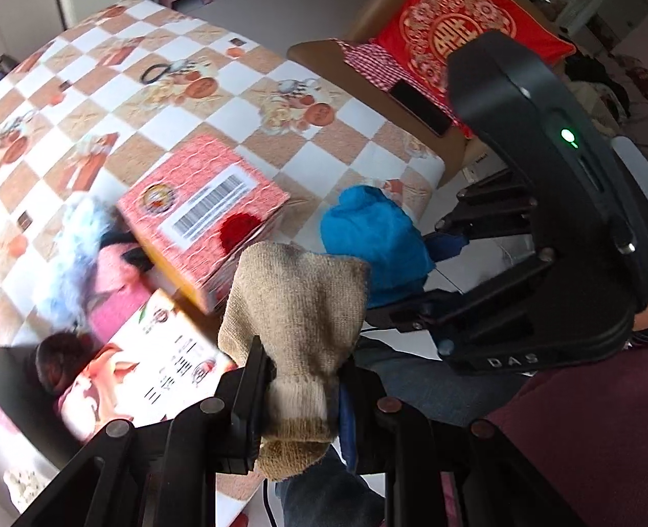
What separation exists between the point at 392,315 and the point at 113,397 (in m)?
0.213

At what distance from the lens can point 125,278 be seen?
229mm

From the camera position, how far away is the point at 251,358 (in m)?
0.093

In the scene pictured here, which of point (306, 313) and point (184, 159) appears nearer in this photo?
point (306, 313)

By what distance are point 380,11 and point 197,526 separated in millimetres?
934

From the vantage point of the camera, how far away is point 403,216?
0.407 feet

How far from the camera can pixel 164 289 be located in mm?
273

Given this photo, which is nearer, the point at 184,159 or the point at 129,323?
the point at 184,159

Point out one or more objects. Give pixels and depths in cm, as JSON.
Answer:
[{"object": "beige knit sock", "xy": [296, 317], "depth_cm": 9.6}, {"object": "phone", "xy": [419, 107], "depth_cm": 63.7}, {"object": "checkered table", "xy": [102, 71], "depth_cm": 33.3}, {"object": "red patterned box", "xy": [204, 209], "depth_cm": 16.8}, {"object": "red cushion", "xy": [460, 25], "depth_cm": 53.7}]

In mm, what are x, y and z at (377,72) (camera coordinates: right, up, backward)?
(136, 452, -644)

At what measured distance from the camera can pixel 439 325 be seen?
0.430 ft

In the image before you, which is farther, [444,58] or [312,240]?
[444,58]

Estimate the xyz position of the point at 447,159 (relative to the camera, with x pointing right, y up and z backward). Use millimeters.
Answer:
(276, 228, -633)

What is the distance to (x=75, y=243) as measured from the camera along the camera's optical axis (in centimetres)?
23.5

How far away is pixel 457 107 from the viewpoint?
63 millimetres

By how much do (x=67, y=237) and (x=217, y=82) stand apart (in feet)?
0.979

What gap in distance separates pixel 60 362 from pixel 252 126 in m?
0.350

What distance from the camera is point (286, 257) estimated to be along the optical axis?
0.370ft
